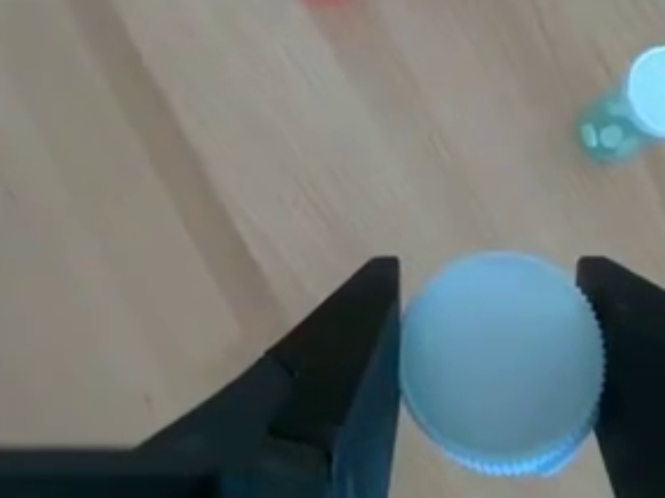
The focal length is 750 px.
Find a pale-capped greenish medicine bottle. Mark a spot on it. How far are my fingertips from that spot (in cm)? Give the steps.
Where the fingertips would meet: at (472, 302), depth ≈ 10.9 cm
Pale-capped greenish medicine bottle: at (503, 366), depth ≈ 8.9 cm
Ahead = object depth − fingertip depth = 8.9 − 10.9 = -2.0 cm
Right of the fingertips ≈ 0.2 cm
Down from the fingertips ≈ 0.4 cm
Straight-line distance = √(ahead² + right² + down²) = √((-2.0)² + 0.2² + 0.4²) = 2.0 cm
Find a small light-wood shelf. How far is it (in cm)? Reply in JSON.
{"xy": [12, 198], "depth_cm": 40.1}
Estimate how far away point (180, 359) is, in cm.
39.3
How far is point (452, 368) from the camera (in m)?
0.089
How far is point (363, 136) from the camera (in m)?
0.273
